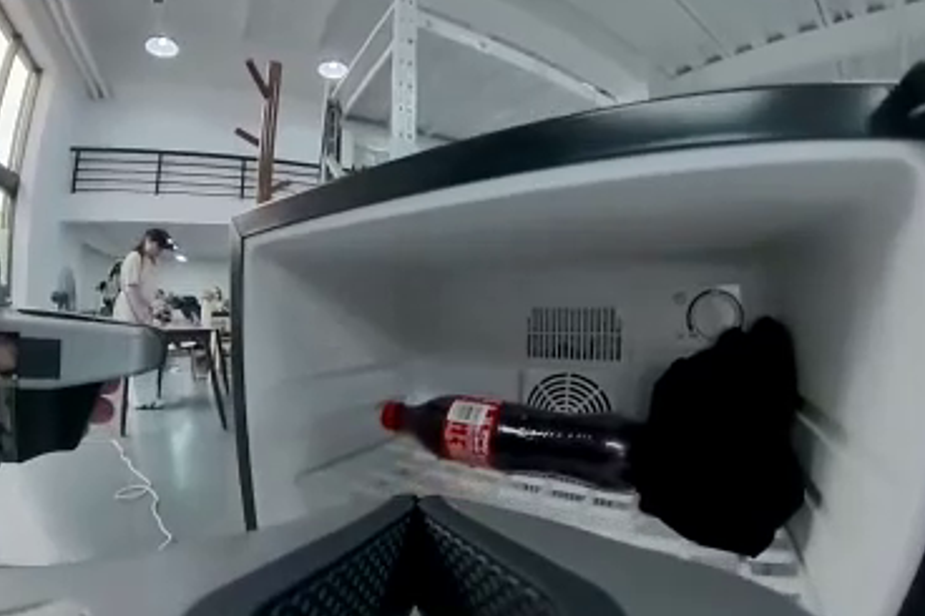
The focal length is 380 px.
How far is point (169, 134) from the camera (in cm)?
532.6
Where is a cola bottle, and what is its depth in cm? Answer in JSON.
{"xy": [461, 428], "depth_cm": 31.2}
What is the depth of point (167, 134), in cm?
531.3
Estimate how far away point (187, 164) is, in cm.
551.3
